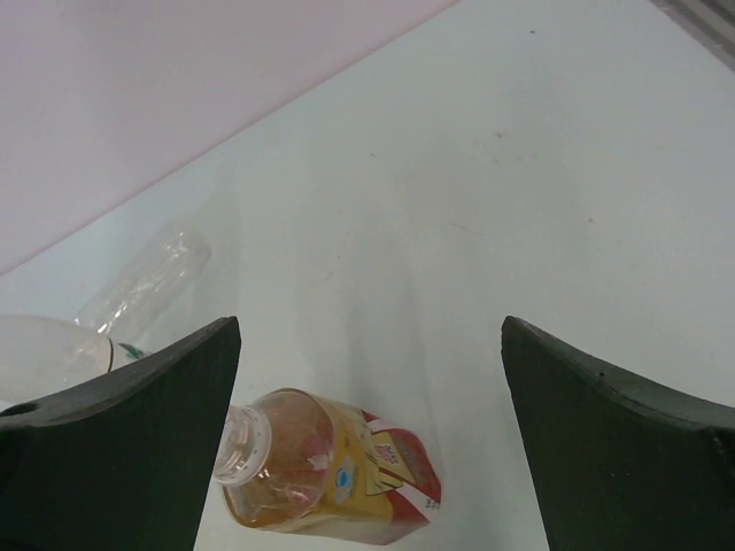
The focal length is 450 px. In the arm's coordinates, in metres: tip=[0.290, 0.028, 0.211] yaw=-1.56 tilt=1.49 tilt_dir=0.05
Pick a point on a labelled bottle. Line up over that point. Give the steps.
Labelled bottle: at (307, 464)
Going straight down, the gripper lands at: (511, 449)
Error right in the image: about -0.054 m
Error up in the image: about -0.029 m
Image right, in the arm's axes = (cos(yaw), sin(yaw)) = (cos(-1.56), sin(-1.56)) = (0.011, -1.000)
Image up, in the arm's axes = (-sin(yaw), cos(yaw)) = (1.000, 0.011)
Move = error right * image right + error up * image up = -0.054 * (0.011, -1.000) + (-0.029) * (1.000, 0.011) = (-0.030, 0.054) m
New position = tip + move = (0.290, 0.028) + (-0.030, 0.054) = (0.260, 0.082) m
Length of the move = sqrt((-0.030)^2 + 0.054^2) = 0.062 m
Lined up to begin with (within 0.02 m)? 0.062 >= 0.02, so no
